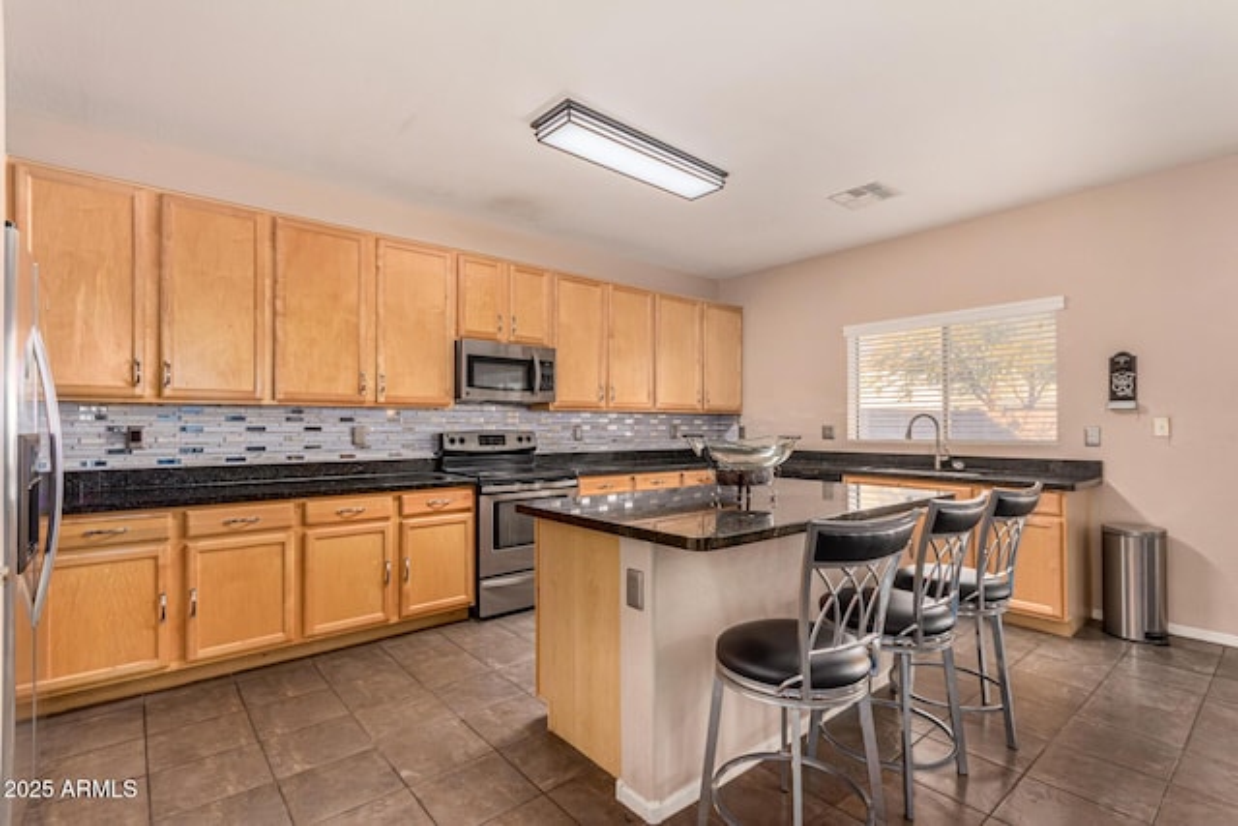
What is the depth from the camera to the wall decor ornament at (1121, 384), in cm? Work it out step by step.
Edge pixels: (1123, 350), (1123, 410)
Actual size across the line of sight ≈ 36.4 cm
Apparent size = 410 - 350 = 60 px
Focal length ≈ 600 px
Depth = focal length · actual size / apparent size = 600 · 36.4 / 60 = 364.0 cm
